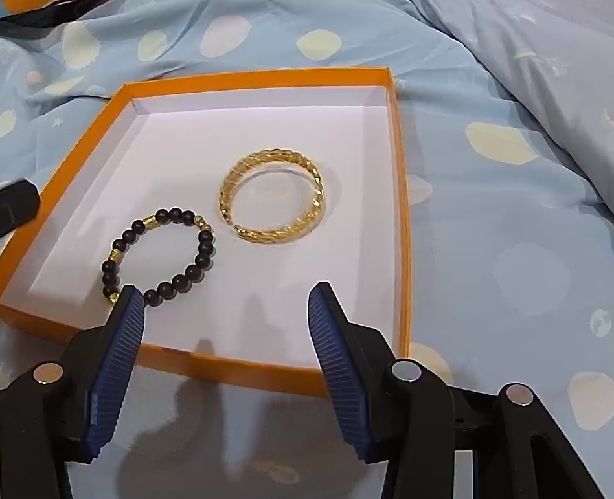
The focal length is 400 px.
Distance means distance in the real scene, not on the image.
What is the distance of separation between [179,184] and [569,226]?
235 millimetres

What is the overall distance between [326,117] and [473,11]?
0.629 feet

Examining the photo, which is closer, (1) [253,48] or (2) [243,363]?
(2) [243,363]

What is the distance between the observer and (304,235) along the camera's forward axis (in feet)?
0.678

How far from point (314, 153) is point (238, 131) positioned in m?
0.059

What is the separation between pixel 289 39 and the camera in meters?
0.291

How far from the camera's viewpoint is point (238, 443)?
14.2 centimetres

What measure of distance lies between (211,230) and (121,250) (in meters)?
0.053

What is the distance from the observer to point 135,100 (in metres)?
0.280

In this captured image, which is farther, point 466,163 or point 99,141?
point 99,141

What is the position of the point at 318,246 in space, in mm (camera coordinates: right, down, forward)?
(6, -2, 203)

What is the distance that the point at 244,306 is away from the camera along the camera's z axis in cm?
18.4

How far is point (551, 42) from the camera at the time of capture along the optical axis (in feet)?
0.828

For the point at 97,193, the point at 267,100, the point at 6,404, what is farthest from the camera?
the point at 267,100

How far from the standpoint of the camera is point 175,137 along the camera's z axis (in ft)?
0.876

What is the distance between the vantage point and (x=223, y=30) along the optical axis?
0.984 feet

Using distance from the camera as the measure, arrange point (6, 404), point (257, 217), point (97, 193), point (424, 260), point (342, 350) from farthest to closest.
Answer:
1. point (97, 193)
2. point (257, 217)
3. point (424, 260)
4. point (342, 350)
5. point (6, 404)

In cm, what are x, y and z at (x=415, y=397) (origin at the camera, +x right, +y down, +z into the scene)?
(2.3, 3.1, 7.8)

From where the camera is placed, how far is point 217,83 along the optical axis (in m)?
0.267

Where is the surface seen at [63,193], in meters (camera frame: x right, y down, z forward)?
(-0.155, -0.033, 0.222)

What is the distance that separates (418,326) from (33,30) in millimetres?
528

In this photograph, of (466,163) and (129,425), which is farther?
(466,163)

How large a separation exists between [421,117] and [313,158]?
8.2 cm
